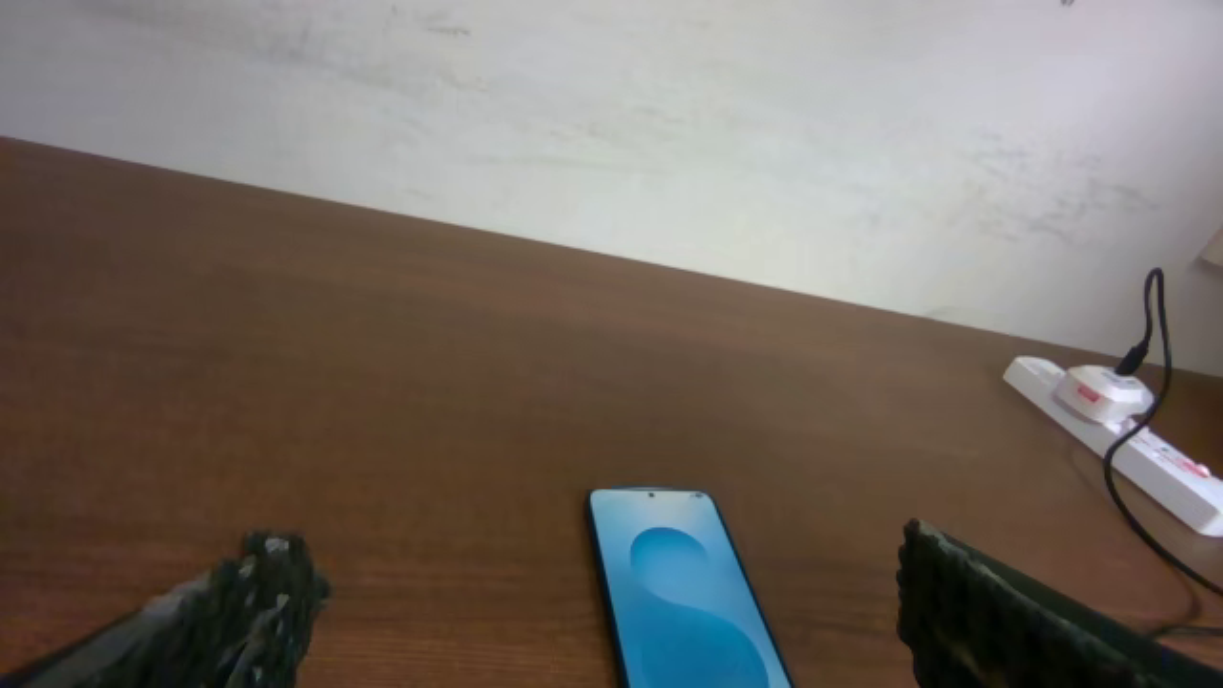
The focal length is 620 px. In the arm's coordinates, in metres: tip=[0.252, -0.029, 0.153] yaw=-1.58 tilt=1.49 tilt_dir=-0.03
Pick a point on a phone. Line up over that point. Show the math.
Phone: pixel (690, 629)
Spot straight below the gripper: below the picture
Error right in the picture ≈ 0.080 m
Error up in the picture ≈ 0.111 m
Picture right, in the arm's axes = (cos(yaw), sin(yaw)) = (cos(-1.58), sin(-1.58)) = (-0.009, -1.000)
Picture up, in the arm's axes = (-sin(yaw), cos(yaw)) = (1.000, -0.009)
Move = error right · picture right + error up · picture up = 0.080 · (-0.009, -1.000) + 0.111 · (1.000, -0.009) = (0.110, -0.081) m
Goal = tip + move = (0.252, -0.029) + (0.110, -0.081) = (0.362, -0.110) m
Distance to move = √(0.110² + (-0.081)²) = 0.137 m
Lined up before moving (within 0.02 m)? 0.137 ≥ 0.02, so no
